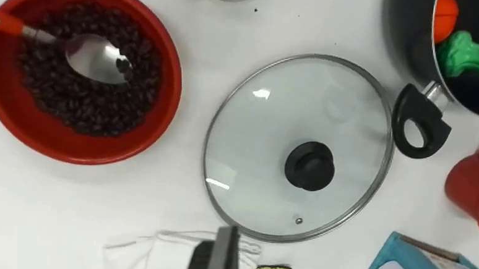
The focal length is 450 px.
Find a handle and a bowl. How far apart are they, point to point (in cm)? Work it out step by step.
Handle: at (416, 108), depth ≈ 46.5 cm
Bowl: at (36, 128), depth ≈ 42.3 cm
Difference across the image ≈ 36.7 cm
Depth difference = 46.5 - 42.3 = 4.2 cm
Distance = √(difference across the image² + depth difference²) = √(36.7² + 4.2²) = 36.9 cm
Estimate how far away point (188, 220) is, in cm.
55.7
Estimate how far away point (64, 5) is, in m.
0.381
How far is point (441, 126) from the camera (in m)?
0.479
